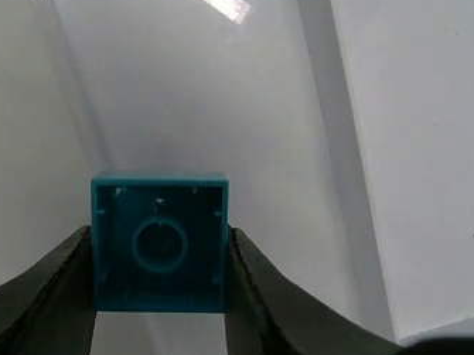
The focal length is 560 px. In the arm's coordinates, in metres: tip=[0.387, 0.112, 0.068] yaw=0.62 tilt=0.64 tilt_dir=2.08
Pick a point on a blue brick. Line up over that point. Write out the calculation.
Blue brick: at (160, 227)
Going straight down, the gripper lands at: (160, 241)
Offset right in the picture ≈ 0.000 m
Offset up in the picture ≈ 0.005 m
Picture right, in the arm's axes = (cos(yaw), sin(yaw)) = (cos(0.62), sin(0.62)) = (0.814, 0.581)
Picture up, in the arm's axes = (-sin(yaw), cos(yaw)) = (-0.581, 0.814)
Move = offset right × picture right + offset up × picture up = 0.000 × (0.814, 0.581) + 0.005 × (-0.581, 0.814) = (-0.003, 0.004) m
New position = tip + move = (0.387, 0.112) + (-0.003, 0.004) = (0.384, 0.116) m
Length of the move = √((-0.003)² + 0.004²) = 0.005 m
Lined up before moving (within 0.02 m)? 0.005 < 0.02, so yes
